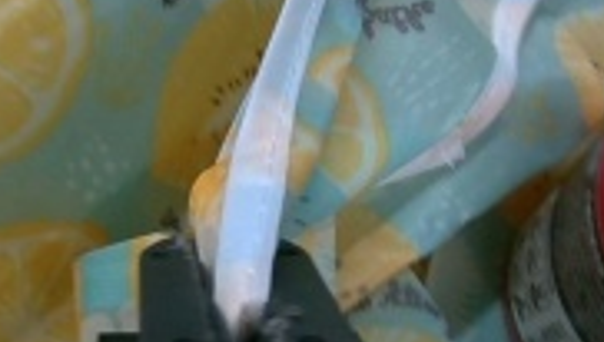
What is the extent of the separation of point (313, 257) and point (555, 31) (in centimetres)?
8.3

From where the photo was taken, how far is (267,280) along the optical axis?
0.298ft

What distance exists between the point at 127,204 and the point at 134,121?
16mm

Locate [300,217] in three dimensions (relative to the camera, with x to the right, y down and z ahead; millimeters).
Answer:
(-1, 7, 106)

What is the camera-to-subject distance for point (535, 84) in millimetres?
142

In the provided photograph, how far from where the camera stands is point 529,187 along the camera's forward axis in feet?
0.461

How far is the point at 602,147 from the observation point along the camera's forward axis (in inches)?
4.66

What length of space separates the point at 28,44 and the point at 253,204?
5.5 centimetres

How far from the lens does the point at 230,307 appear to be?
0.289 feet

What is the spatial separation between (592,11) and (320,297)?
10.6 centimetres

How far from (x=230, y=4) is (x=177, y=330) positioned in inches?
3.04

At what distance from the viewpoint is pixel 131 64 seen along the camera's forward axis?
131mm

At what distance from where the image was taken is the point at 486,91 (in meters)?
0.127

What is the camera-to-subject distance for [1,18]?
0.389 feet

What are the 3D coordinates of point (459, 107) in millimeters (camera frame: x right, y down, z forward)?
(24, -10, 124)

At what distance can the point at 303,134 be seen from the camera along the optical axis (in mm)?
106

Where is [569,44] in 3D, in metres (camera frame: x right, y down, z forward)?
(0.052, -0.025, 0.160)

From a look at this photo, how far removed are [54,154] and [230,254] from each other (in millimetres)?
53
